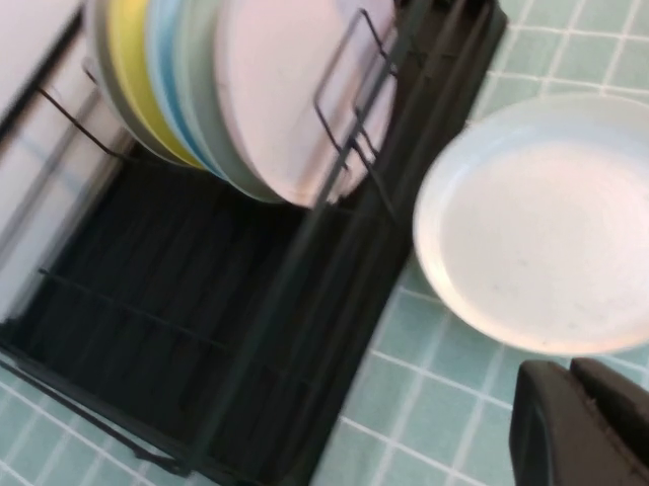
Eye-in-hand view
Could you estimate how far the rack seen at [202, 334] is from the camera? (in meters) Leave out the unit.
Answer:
0.478
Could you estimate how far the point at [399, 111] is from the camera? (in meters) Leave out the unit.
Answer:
0.506
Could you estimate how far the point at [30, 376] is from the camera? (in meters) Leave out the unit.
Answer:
0.515
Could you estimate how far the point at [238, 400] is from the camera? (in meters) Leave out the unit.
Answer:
0.440
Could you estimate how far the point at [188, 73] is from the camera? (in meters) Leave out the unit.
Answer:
0.343
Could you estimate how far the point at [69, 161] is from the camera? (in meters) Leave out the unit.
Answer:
0.557
